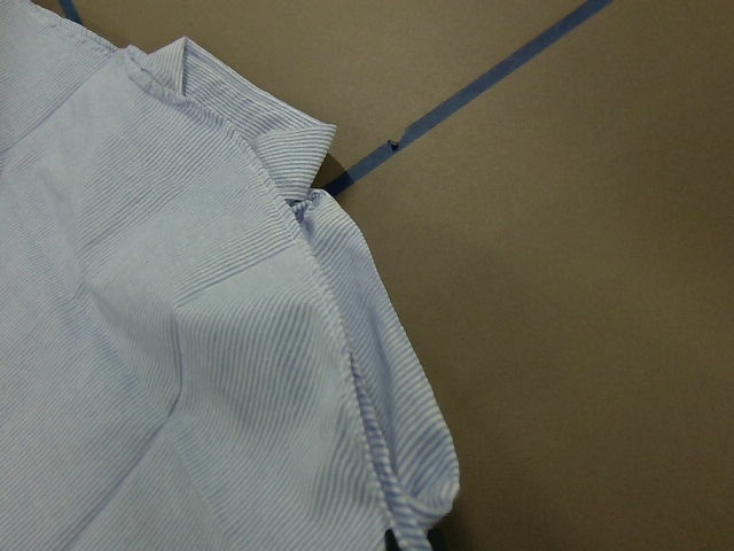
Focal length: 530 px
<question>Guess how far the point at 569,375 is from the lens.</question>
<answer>0.239 metres</answer>
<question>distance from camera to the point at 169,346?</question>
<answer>0.258 metres</answer>
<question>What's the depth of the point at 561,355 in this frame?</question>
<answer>0.243 metres</answer>
